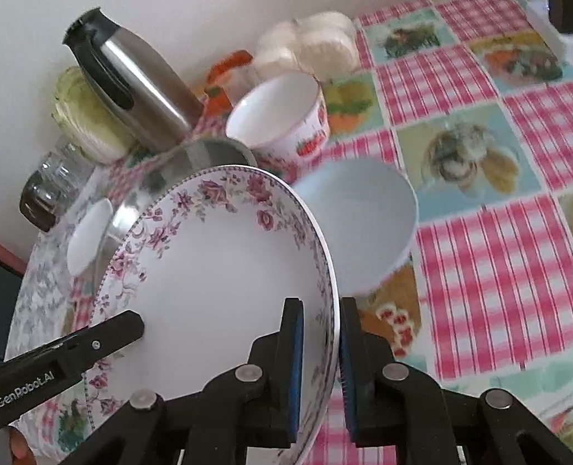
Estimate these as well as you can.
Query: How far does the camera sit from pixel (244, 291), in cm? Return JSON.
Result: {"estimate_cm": 16.1}
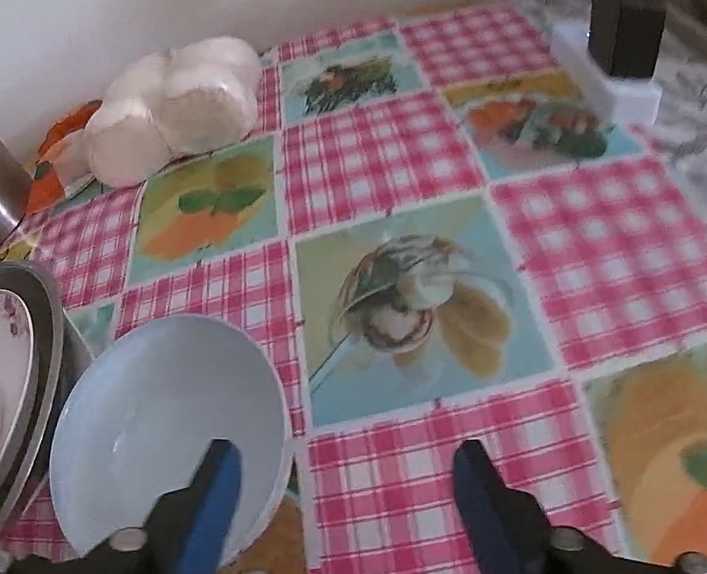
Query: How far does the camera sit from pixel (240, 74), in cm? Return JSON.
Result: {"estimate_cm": 33.1}
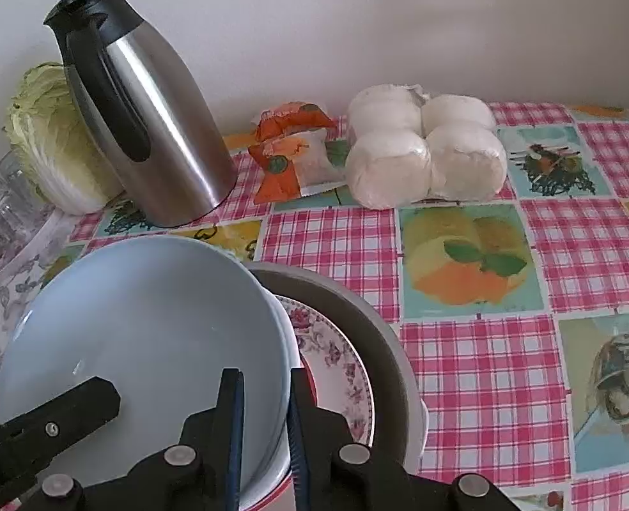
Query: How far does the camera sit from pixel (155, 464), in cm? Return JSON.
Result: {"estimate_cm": 6.8}
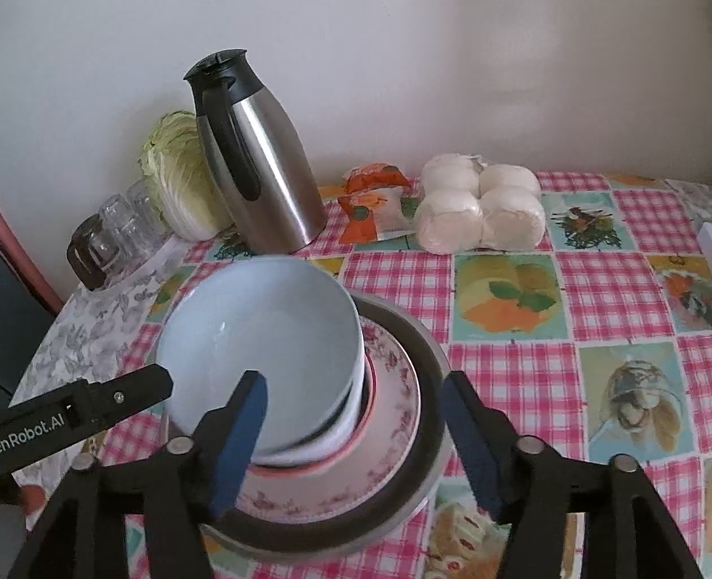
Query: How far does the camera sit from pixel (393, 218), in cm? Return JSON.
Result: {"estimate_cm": 40.7}
